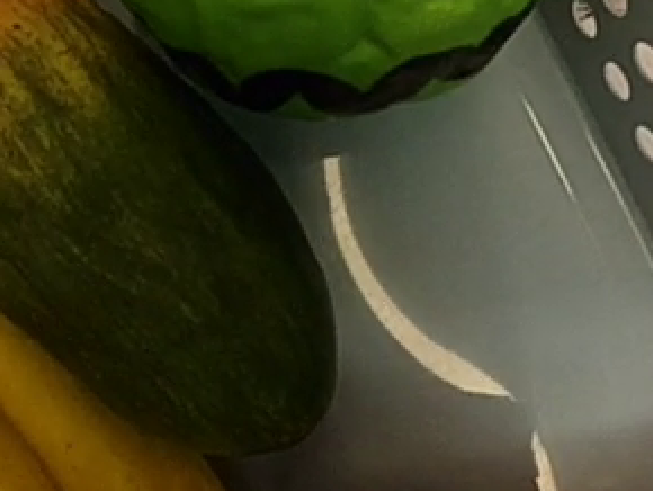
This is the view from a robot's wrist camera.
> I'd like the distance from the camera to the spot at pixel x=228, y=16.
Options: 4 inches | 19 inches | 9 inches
4 inches
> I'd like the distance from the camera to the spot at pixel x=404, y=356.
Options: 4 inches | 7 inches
7 inches
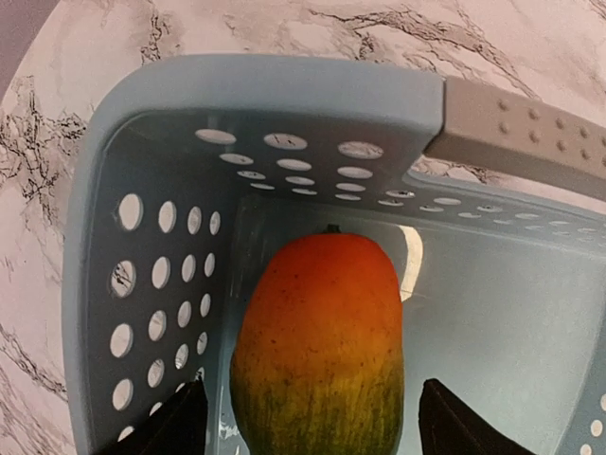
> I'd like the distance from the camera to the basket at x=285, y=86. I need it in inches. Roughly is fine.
2 inches
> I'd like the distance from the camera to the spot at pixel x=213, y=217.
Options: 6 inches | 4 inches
4 inches
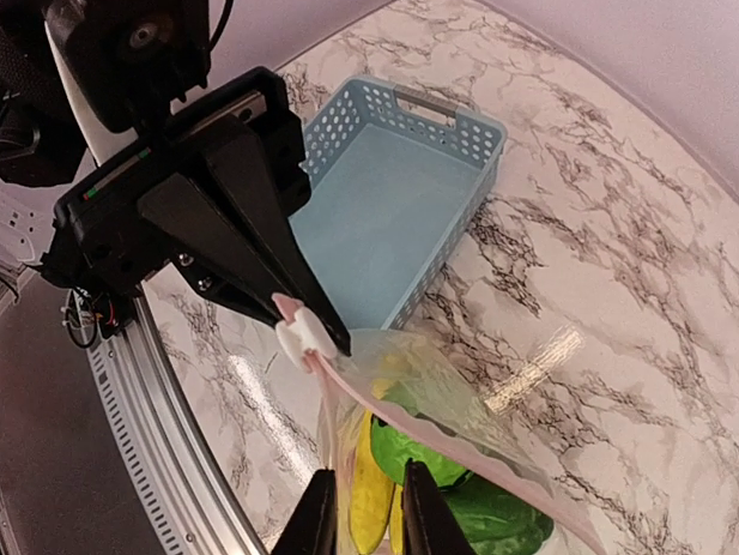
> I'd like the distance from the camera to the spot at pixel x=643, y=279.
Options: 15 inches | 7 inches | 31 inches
15 inches
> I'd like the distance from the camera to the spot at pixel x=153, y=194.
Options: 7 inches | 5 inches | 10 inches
5 inches
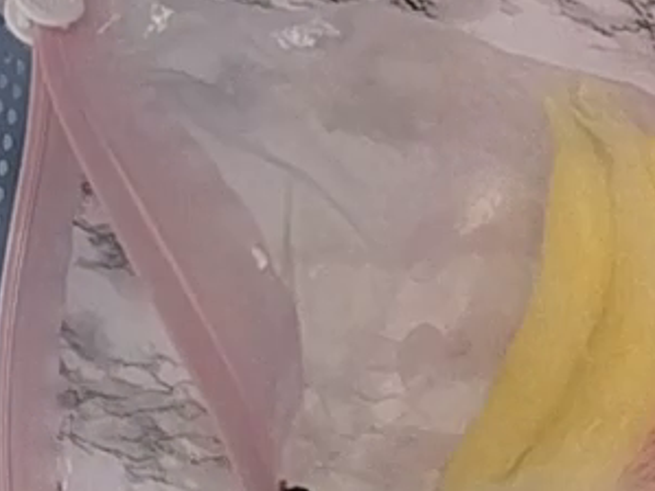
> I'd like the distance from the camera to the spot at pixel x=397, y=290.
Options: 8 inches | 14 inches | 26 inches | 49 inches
14 inches
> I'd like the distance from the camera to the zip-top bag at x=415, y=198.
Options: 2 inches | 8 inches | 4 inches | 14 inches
14 inches
